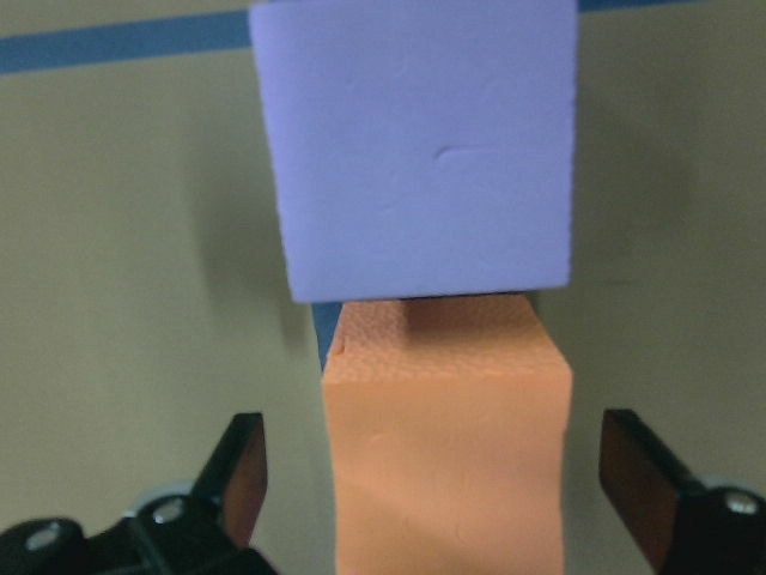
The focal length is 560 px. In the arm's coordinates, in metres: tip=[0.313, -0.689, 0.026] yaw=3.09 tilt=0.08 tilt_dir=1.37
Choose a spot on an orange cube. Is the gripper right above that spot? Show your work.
Orange cube: at (449, 455)
Going straight down, the gripper lands at: (433, 421)
Error right in the image ≈ 0.003 m
Error up in the image ≈ 0.009 m (measured in the arm's xy plane; from this camera angle, the point appears below the landing spot)
Image right, in the arm's axes = (cos(yaw), sin(yaw)) = (cos(3.09), sin(3.09)) = (-0.999, 0.052)
Image up, in the arm's axes = (-sin(yaw), cos(yaw)) = (-0.052, -0.999)
Move = error right × image right + error up × image up = 0.003 × (-0.999, 0.052) + 0.009 × (-0.052, -0.999) = (-0.003, -0.009) m
Goal = tip + move = (0.313, -0.689) + (-0.003, -0.009) = (0.310, -0.698) m
Distance to move = √((-0.003)² + (-0.009)²) = 0.009 m
Lined up (within 0.02 m)? 0.009 < 0.02, so yes
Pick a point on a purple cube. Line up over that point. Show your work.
Purple cube: at (419, 144)
Going straight down, the gripper lands at: (433, 421)
Error right in the image ≈ -0.004 m
Error up in the image ≈ 0.078 m
Image right, in the arm's axes = (cos(yaw), sin(yaw)) = (cos(3.09), sin(3.09)) = (-0.999, 0.052)
Image up, in the arm's axes = (-sin(yaw), cos(yaw)) = (-0.052, -0.999)
Move = error right × image right + error up × image up = -0.004 × (-0.999, 0.052) + 0.078 × (-0.052, -0.999) = (0.000, -0.078) m
Goal = tip + move = (0.313, -0.689) + (0.000, -0.078) = (0.313, -0.767) m
Distance to move = √(0.000² + (-0.078)²) = 0.078 m
Lined up before moving (within 0.02 m)? 0.078 ≥ 0.02, so no
